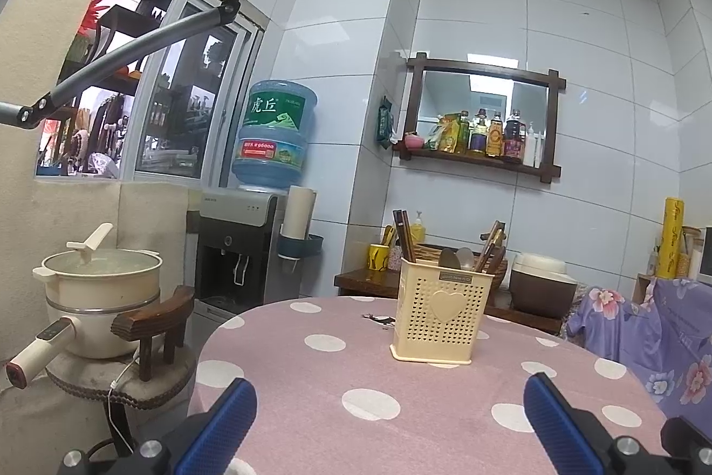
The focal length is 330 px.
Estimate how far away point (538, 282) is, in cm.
94.6
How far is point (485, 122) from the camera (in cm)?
130.6
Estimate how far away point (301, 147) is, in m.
1.071
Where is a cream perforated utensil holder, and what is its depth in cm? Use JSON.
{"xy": [442, 303], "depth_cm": 49.7}
